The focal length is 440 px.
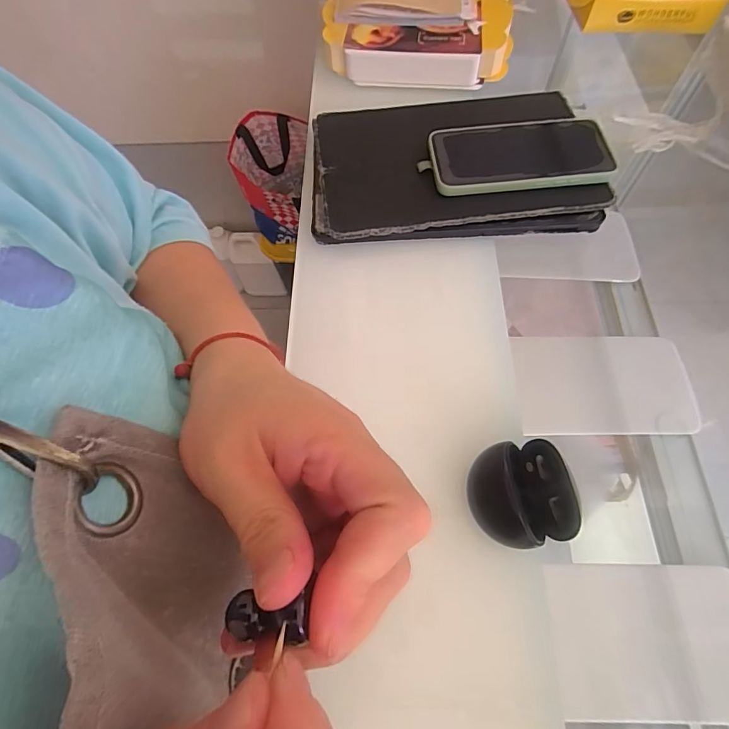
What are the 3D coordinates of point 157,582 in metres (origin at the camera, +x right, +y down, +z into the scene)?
(-0.073, 0.077, 0.155)

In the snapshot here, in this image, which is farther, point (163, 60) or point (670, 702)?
point (163, 60)

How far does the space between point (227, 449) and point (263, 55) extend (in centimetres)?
120.5

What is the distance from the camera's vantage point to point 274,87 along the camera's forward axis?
109.4 centimetres

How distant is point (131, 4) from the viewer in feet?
3.42

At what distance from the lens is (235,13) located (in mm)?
1007

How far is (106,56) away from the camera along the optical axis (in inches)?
44.87

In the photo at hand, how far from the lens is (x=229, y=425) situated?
0.509 ft

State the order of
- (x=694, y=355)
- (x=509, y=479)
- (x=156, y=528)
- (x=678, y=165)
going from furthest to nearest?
1. (x=694, y=355)
2. (x=678, y=165)
3. (x=509, y=479)
4. (x=156, y=528)

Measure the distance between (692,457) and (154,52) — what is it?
59.62 inches

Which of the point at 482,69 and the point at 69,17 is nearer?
the point at 482,69

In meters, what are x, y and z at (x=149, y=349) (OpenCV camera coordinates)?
(-0.091, -0.006, 0.184)

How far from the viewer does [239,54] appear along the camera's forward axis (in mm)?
1049

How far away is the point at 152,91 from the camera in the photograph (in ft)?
3.92

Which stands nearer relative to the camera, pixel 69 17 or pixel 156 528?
pixel 156 528

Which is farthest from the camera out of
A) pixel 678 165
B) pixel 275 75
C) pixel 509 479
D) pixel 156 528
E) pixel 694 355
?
pixel 694 355

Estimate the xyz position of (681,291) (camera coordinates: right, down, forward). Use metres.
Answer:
(1.155, -0.266, 1.595)

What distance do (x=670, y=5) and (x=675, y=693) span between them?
0.72 metres

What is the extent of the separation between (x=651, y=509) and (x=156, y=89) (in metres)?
1.54

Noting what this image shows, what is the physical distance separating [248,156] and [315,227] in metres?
0.86

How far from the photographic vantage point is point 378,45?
1.516 ft

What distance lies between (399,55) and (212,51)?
34.09 inches

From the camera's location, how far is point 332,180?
393 millimetres
